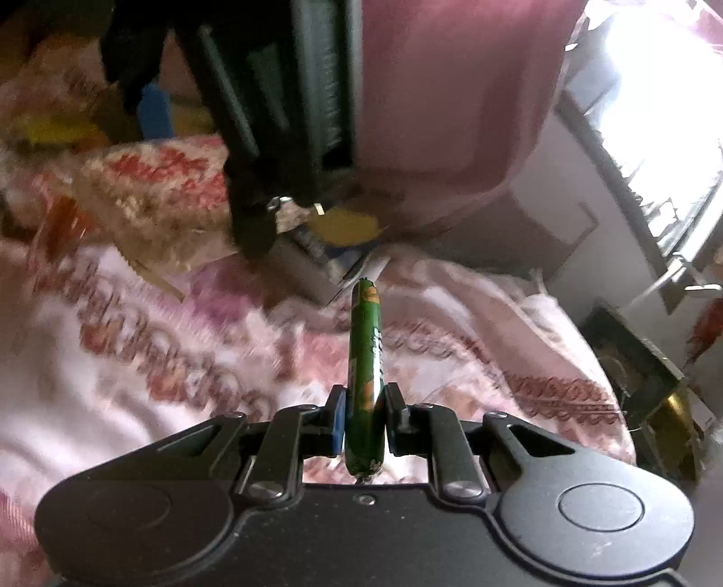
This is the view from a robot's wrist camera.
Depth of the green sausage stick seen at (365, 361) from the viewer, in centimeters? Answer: 13.6cm, roughly.
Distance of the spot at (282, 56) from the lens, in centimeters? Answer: That's 5.8cm.
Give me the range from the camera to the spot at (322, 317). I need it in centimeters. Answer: Close to 28.6cm.
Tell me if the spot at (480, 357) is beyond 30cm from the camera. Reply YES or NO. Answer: YES.
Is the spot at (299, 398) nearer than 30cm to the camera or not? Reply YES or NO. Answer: YES.
